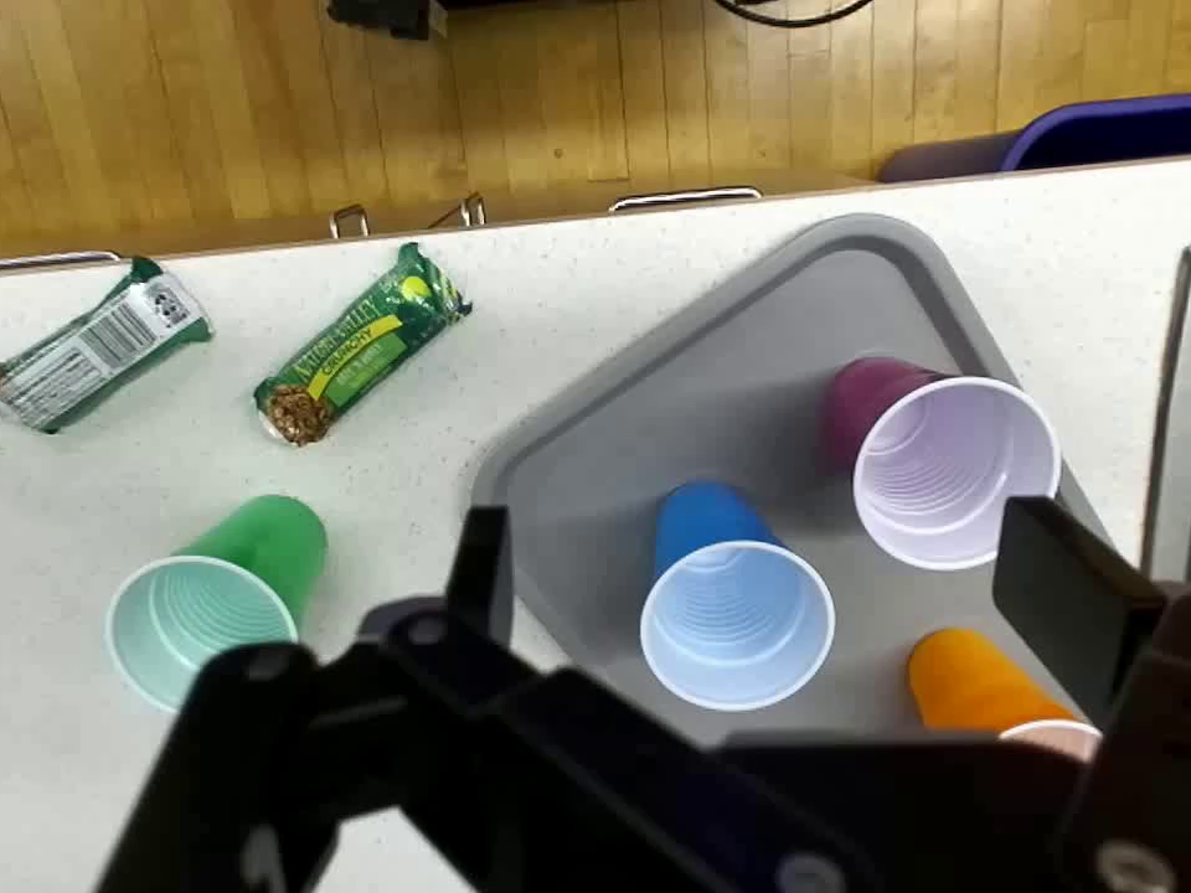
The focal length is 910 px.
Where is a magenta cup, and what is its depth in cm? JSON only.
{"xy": [943, 438], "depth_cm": 49.3}
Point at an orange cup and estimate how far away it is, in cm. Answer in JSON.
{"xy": [976, 692], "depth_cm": 49.5}
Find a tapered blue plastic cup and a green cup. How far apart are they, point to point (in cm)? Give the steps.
Tapered blue plastic cup: pixel (740, 612), depth ≈ 49.9 cm
Green cup: pixel (215, 599), depth ≈ 51.2 cm
Difference in the image plane ≈ 29.5 cm
Depth difference = 51.2 - 49.9 = 1.3 cm
Total distance = sqrt(difference in the image plane^2 + depth difference^2) = sqrt(29.5^2 + 1.3^2) = 29.5 cm
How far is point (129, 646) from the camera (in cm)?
44.9
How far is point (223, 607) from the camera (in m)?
0.515
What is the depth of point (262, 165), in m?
1.306
